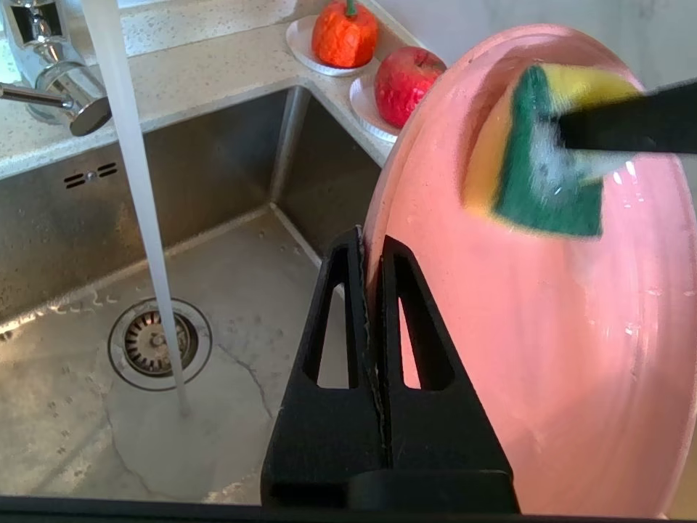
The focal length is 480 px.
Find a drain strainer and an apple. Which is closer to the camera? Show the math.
Drain strainer: pixel (137, 346), depth: about 55.7 cm
Apple: pixel (412, 67), depth: about 49.4 cm
Compare the depths: 49.4 < 55.7
Answer: apple
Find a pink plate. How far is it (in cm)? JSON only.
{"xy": [573, 313], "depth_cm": 20.8}
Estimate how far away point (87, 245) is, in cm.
52.0
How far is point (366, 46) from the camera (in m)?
0.54
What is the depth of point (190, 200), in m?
0.56
